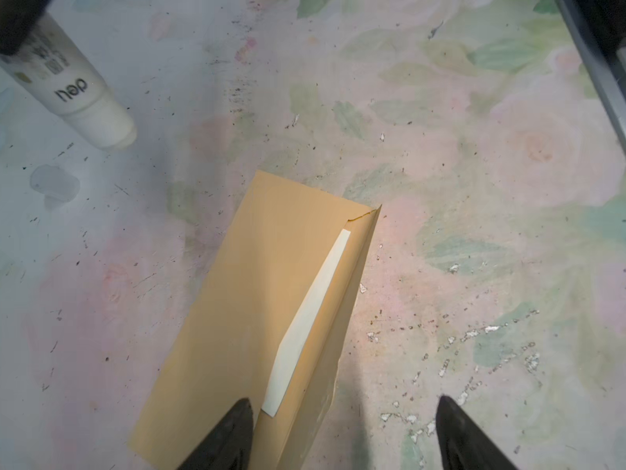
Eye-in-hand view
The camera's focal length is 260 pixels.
**How far left or right of the fingertips is the envelope at (290, 222) (cm)? Return JSON. Positive means right.**
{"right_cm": -3.9}

**How far left/right must the TCP travel to sit in line with the white glue stick at (48, 65) (cm)? Return JSON. Count right as positive.**
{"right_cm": -10.9}

**If the end effector travels 3 centimeters straight along where it's pointed, does it stop short of the white glue stick at (48, 65)? Return JSON.**
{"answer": true}

